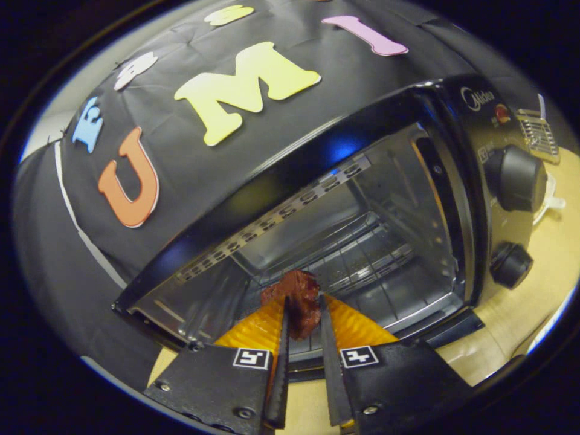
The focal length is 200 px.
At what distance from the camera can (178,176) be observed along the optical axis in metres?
0.452

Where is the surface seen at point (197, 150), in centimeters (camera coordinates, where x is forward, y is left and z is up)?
(43.4, 24.3, 19.9)

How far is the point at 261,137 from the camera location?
421 millimetres

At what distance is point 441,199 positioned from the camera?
3.09 inches

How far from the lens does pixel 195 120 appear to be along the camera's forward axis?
1.357ft

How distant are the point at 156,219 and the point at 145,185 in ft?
0.407

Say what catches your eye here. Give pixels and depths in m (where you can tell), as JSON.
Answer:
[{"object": "lowered door", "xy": [443, 329], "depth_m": 0.084}, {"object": "table", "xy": [552, 254]}, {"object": "black toaster oven", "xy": [455, 181], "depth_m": 0.060}]

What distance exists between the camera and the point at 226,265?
28.1 cm

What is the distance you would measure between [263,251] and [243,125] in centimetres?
34.2

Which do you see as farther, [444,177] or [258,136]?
[258,136]

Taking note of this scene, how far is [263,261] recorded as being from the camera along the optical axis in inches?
12.61

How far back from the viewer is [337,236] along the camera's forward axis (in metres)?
0.279

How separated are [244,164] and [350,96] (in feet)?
1.073

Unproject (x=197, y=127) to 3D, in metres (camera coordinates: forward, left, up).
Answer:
(0.419, 0.250, 0.272)

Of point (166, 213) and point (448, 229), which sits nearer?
point (448, 229)

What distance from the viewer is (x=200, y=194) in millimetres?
462

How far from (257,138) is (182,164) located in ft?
0.708

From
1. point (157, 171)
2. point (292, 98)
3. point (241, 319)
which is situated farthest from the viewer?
point (157, 171)
